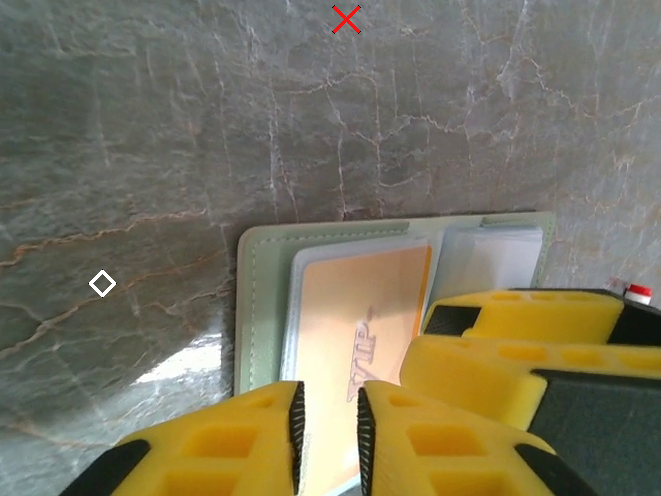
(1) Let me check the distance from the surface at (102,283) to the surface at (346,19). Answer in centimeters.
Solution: 8.5 centimetres
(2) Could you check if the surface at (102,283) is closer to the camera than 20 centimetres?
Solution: yes
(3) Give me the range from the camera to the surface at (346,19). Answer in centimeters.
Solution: 10.1 centimetres
